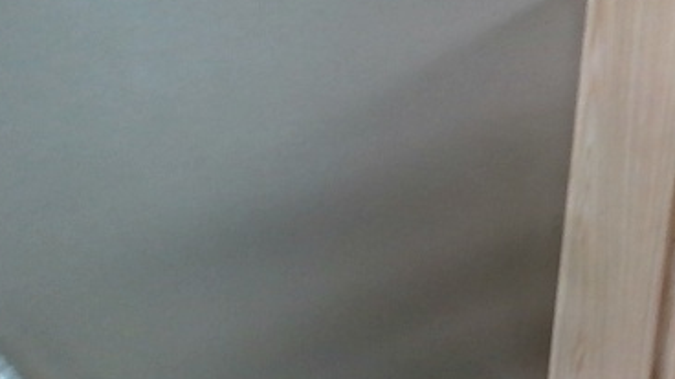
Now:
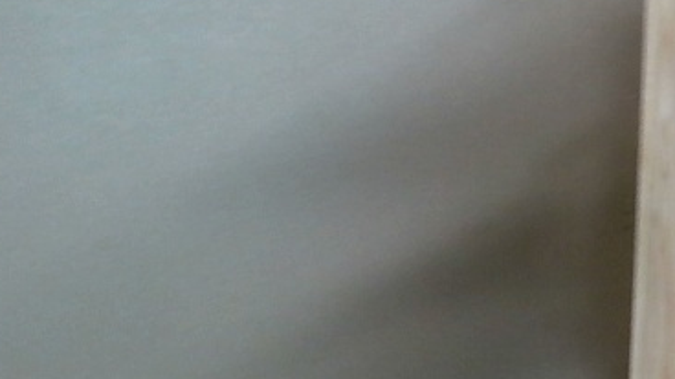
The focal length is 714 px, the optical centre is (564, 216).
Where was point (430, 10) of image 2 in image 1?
[420, 49]
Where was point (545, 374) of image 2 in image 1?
[484, 343]
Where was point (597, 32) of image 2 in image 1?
[542, 77]
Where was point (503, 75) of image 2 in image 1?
[470, 103]
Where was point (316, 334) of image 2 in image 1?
[305, 293]
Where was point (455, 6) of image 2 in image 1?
[439, 48]
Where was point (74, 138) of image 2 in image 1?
[138, 119]
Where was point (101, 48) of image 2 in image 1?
[169, 53]
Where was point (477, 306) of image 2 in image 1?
[435, 282]
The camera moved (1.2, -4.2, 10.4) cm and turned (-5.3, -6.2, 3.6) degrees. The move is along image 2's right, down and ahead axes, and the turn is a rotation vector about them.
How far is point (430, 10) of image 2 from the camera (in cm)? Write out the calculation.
In image 1: (420, 49)
Lens distortion: small
With the camera's turn undone = (420, 49) rotated by (5.3, 6.2, -3.6) degrees = (484, -12)
Disparity in x = 484 − 430 = 54 px
Pixels from centre = 484 − 564 = -80 px
Depth = (focal length × move right − pixels from centre × move ahead) ÷ disparity = (714 × 1.2 − (-80) × 10.4) ÷ 54 = (856.8 − (-832)) ÷ 54 = 1688.8 ÷ 54 = 31.3 cm
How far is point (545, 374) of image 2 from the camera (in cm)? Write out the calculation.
In image 1: (484, 343)
Lens distortion: small
With the camera's turn undone = (484, 343) rotated by (5.3, 6.2, -3.6) degrees = (568, 277)
Disparity in y = 277 − 374 = -97 px
Pixels from centre = 277 − 216 = 61 px
Depth = (focal length × move down − pixels from centre × move ahead) ÷ disparity = (714 × (-4.2) − 61 × 10.4) ÷ (-97) = (-2998.8 − 634.4) ÷ (-97) = -3633.2 ÷ (-97) = 37.5 cm
